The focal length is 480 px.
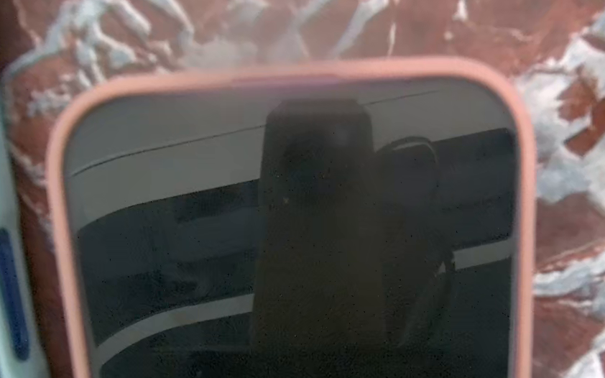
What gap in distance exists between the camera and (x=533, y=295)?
0.085 metres

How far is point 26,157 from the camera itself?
8.7 cm

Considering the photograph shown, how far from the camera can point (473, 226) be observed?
0.254ft

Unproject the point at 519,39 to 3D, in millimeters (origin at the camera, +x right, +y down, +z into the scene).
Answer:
(36, -22, 85)

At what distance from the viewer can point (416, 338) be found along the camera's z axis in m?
0.077

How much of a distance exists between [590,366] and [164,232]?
80mm

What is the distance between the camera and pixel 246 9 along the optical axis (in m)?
0.086

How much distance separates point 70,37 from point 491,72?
69mm

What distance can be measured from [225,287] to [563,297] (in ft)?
0.200

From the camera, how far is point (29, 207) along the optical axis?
0.286ft

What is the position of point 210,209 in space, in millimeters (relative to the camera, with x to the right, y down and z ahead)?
(-15, 4, 78)

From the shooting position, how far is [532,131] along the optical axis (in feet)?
0.258

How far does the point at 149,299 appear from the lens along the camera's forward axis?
0.259 ft

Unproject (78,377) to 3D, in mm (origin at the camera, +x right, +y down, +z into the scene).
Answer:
(-39, 31, 80)

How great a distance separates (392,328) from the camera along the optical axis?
7.7 centimetres

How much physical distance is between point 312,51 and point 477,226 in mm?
38

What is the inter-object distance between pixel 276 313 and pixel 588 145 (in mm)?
60

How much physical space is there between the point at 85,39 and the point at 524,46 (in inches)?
2.89
